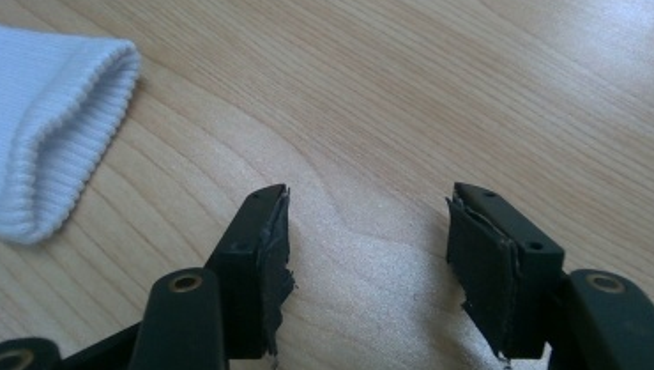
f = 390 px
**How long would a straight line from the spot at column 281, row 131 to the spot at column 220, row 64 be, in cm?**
3.8 cm

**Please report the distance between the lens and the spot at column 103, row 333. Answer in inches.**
4.1 in

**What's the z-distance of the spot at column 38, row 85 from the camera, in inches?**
5.1 in

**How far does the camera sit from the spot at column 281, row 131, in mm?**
128 mm

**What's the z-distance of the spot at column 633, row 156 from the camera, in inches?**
4.7 in

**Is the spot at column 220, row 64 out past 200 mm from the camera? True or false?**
false

